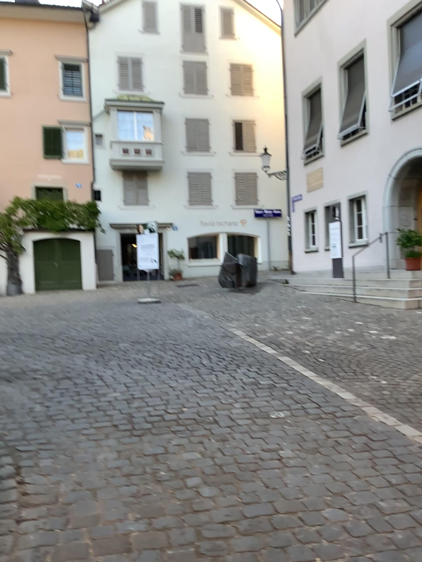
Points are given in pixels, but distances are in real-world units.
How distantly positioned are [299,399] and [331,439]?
2.90 ft

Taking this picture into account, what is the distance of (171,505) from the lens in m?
2.43

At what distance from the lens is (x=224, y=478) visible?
2.71 meters

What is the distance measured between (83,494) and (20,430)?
121 cm

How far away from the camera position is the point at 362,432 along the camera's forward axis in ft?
11.3

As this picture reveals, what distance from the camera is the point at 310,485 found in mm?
2643

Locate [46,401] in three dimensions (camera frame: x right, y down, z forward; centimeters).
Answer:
(-146, 114, 418)

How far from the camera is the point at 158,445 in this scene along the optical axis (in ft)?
10.5

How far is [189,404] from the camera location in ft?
13.4

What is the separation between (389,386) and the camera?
454cm

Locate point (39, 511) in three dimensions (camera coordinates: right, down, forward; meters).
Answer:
(-0.86, 1.20, 2.36)

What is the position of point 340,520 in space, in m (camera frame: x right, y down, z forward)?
(0.64, 1.21, 2.30)

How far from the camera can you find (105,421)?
12.0ft

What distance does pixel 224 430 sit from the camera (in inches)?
137
